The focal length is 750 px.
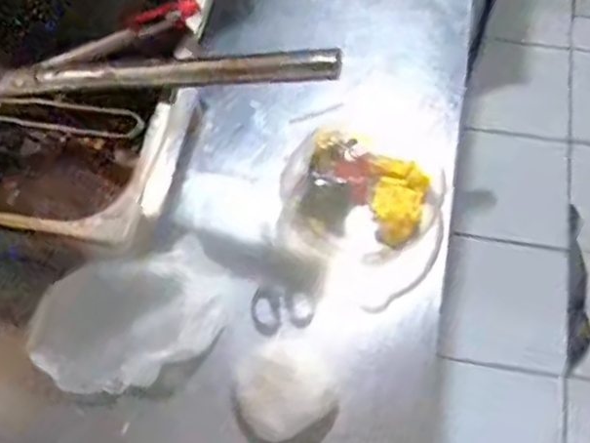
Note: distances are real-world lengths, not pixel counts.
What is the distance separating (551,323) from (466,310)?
0.723 ft

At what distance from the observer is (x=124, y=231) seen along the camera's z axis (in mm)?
656

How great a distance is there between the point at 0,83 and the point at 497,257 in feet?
4.15

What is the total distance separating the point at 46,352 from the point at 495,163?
4.742ft

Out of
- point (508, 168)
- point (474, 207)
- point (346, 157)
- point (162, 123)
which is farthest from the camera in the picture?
point (508, 168)

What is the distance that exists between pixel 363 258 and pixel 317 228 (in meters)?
0.06

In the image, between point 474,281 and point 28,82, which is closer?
point 28,82

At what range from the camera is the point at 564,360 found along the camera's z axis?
1.54 meters

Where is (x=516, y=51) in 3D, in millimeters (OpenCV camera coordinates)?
(555, -427, 1884)

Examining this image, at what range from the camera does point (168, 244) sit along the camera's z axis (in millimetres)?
738

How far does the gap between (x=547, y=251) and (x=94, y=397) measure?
4.200 ft

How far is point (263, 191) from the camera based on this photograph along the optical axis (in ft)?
2.80

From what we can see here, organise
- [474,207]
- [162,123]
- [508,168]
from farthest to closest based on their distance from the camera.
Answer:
1. [508,168]
2. [474,207]
3. [162,123]

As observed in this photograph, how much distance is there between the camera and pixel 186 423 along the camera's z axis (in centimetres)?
71.4

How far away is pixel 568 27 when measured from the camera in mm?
1941

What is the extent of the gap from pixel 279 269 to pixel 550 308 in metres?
1.21

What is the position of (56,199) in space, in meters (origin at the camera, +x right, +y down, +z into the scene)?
(-0.252, -0.023, 0.795)

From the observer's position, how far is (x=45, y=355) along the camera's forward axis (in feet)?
2.34

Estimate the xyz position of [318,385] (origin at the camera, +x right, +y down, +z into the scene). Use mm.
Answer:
(22, 152, 696)

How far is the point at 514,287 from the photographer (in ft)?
5.83

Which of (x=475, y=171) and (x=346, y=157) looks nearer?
(x=346, y=157)

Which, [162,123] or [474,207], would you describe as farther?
[474,207]

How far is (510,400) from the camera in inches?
62.21
